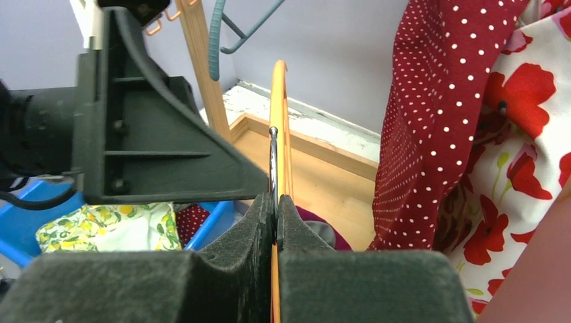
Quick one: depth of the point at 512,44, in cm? I'd estimate 20.1 cm.
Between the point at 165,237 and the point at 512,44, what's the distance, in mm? Somewhere around 524 mm.
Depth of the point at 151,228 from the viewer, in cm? 51.2 cm from the camera.
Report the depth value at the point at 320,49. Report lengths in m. The point at 320,49 sits about 0.725 m away.
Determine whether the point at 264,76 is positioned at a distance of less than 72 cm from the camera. No.
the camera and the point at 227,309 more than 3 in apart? No.
